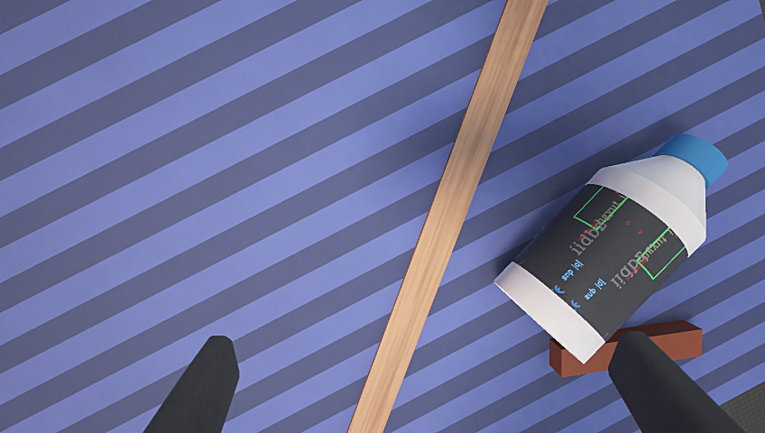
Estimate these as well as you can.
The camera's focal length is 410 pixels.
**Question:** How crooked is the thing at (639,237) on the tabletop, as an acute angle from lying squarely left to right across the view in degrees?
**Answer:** 47

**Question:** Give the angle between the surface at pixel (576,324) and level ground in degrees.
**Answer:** 9

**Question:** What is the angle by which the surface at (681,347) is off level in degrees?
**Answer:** 0

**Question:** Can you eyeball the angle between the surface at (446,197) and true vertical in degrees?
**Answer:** 90

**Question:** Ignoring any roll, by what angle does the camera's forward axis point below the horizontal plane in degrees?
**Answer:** 78

